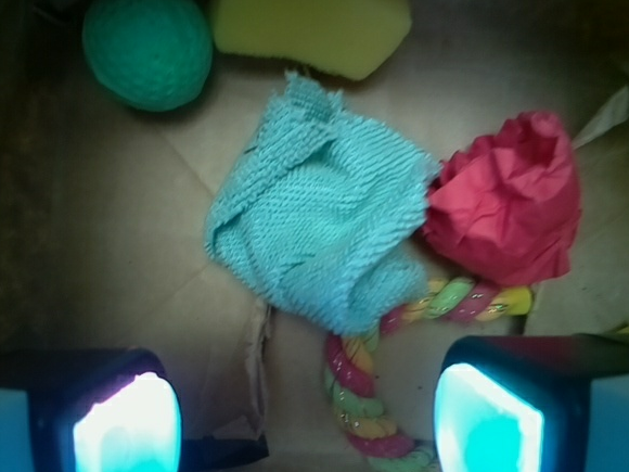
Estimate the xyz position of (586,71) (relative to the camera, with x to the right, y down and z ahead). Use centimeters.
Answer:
(11.4, -6.9, 14.5)

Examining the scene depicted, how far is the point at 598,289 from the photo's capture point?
0.481ft

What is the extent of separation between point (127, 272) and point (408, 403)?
123mm

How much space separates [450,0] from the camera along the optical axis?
0.132 m

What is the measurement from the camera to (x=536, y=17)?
0.444 ft

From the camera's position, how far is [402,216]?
93 mm

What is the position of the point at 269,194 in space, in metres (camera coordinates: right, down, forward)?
(-0.014, -0.013, 0.114)

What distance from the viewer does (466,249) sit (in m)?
0.111

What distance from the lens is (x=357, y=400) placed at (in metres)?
0.131

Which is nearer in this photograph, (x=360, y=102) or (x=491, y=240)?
(x=491, y=240)

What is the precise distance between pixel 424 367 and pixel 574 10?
15.1cm

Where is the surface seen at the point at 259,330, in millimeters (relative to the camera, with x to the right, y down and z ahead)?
(-19, 33, 124)

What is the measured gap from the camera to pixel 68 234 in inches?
5.08

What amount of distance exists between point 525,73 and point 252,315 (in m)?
0.147

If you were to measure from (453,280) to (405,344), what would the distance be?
0.106ft

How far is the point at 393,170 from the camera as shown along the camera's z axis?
0.374 ft

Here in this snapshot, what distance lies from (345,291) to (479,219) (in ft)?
0.147

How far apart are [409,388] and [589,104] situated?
0.461ft

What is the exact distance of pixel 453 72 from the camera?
0.479ft
